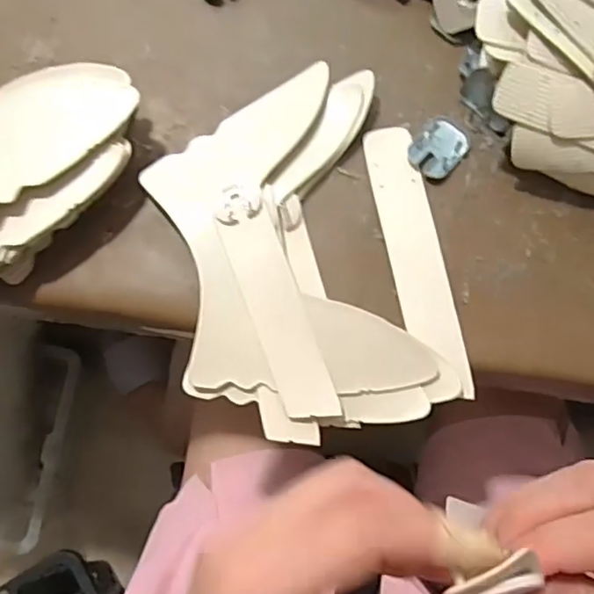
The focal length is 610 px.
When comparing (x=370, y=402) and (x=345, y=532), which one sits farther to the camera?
(x=370, y=402)

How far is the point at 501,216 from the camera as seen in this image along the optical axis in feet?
1.268

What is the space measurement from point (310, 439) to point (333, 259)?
0.110 metres

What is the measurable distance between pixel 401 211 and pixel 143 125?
17.7 cm

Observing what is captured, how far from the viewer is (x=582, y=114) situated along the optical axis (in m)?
0.346

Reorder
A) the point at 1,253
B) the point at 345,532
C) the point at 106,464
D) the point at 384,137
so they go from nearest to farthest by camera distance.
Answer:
the point at 345,532 → the point at 1,253 → the point at 384,137 → the point at 106,464

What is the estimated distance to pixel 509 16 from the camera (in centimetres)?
35.0

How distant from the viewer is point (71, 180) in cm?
35.7

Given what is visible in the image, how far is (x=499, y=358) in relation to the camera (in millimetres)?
368

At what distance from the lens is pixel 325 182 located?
1.275 feet

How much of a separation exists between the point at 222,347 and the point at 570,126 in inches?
9.36

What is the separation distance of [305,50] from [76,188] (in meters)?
0.180

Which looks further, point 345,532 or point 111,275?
point 111,275

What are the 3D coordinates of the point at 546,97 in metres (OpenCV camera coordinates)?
(0.142, -0.114, 0.349)

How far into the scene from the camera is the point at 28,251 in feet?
1.241

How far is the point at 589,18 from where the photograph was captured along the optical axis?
0.333m

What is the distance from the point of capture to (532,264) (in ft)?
1.245

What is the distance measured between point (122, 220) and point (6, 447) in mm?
568

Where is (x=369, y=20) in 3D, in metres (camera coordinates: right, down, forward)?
(0.050, -0.190, 0.420)

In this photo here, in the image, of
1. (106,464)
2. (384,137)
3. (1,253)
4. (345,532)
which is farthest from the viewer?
(106,464)

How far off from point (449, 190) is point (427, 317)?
8.5 cm

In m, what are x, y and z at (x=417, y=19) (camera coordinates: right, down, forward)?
(0.083, -0.190, 0.418)

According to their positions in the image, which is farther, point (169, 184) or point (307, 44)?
point (307, 44)
